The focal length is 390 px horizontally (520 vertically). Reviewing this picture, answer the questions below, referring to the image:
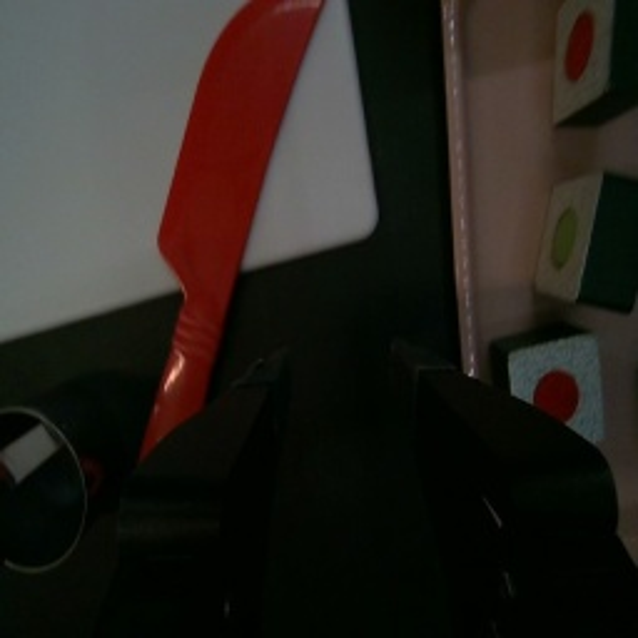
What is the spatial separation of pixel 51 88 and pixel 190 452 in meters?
0.167

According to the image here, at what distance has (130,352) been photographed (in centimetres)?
19.0

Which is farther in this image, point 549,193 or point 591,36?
point 549,193

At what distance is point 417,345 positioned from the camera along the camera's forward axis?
0.184 metres

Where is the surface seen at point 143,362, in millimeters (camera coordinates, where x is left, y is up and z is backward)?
(87, -16, -190)

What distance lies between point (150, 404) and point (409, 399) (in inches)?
5.18

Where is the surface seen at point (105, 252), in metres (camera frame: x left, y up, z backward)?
(0.102, 0.024, -0.183)

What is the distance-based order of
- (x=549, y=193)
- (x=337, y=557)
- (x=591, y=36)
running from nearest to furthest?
1. (x=591, y=36)
2. (x=549, y=193)
3. (x=337, y=557)

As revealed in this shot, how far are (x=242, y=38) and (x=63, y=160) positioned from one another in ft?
0.308

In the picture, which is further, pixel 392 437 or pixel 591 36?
pixel 392 437

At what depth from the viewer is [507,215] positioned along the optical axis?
0.175m

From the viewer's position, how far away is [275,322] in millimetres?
186

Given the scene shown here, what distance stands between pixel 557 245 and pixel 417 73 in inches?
3.22

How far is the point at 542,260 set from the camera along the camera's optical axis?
172 mm

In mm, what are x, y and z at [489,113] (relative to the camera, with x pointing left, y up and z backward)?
(-74, 68, -171)

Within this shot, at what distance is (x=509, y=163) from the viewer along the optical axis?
0.173m

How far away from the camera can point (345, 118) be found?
0.567 ft

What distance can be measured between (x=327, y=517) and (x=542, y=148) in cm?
16.3

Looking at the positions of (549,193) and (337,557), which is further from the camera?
(337,557)

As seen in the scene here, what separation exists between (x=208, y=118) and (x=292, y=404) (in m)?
0.106

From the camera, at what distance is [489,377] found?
18.1 centimetres

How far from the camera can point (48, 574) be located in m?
0.203

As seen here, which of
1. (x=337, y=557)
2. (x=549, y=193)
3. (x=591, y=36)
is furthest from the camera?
(x=337, y=557)
